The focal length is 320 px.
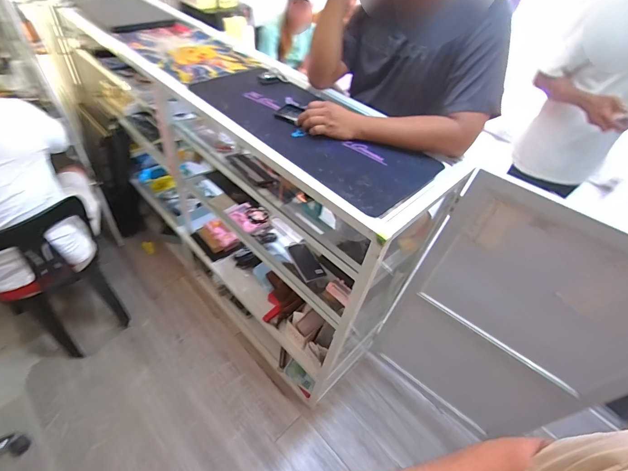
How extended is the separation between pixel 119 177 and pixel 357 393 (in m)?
1.540

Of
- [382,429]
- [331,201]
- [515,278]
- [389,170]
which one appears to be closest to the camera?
[331,201]

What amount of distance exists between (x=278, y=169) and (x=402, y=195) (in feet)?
0.915

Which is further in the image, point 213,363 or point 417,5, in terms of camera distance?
point 213,363

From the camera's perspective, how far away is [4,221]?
2.886ft

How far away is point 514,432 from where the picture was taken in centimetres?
130.6

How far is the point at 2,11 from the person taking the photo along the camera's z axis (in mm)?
964

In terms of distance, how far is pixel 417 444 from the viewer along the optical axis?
51.41 inches

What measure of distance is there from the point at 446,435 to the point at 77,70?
2354 mm

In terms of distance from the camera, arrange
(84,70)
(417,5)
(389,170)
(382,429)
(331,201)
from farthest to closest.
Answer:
1. (84,70)
2. (382,429)
3. (417,5)
4. (389,170)
5. (331,201)

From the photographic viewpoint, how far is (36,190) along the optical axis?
0.941m

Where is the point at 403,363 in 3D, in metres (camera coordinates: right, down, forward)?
(0.392, 0.569, 1.470)

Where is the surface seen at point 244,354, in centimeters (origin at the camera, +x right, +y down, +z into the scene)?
(-32.3, 54.6, 146.9)

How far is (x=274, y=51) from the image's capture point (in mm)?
1833

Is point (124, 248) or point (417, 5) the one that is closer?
point (417, 5)

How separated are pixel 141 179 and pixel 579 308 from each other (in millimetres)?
1783

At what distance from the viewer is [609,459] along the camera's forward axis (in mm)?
204

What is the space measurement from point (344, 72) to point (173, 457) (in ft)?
4.751

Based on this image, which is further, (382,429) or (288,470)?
(382,429)

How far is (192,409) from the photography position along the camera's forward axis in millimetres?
1288

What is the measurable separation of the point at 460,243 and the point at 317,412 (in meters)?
0.897

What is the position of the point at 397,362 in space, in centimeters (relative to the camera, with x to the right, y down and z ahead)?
(36.7, 57.0, 147.5)

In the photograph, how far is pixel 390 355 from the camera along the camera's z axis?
1.475 m
